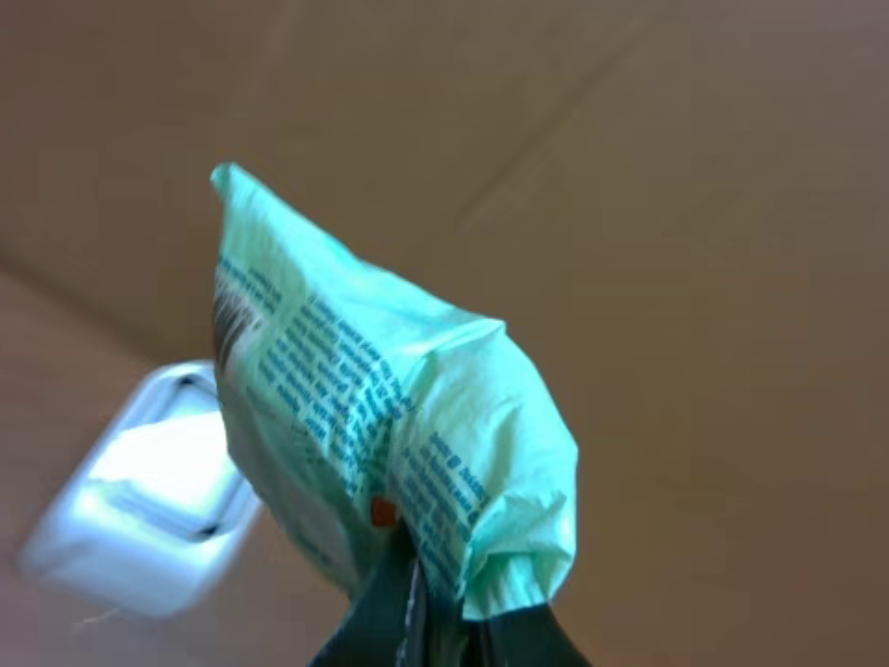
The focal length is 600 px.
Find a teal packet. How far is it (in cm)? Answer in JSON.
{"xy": [393, 423], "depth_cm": 9.1}
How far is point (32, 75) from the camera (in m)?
0.332
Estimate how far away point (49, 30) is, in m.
0.315
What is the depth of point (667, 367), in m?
0.384
